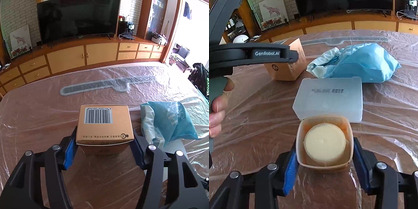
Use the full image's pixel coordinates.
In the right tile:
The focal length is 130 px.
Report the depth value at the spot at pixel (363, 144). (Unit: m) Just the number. 0.127
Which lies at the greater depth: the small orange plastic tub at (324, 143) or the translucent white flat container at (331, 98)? translucent white flat container
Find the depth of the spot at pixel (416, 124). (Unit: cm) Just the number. 12.0
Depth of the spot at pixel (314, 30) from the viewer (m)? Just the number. 1.368
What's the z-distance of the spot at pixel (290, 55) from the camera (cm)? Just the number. 12.5
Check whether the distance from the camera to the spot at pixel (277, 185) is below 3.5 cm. no
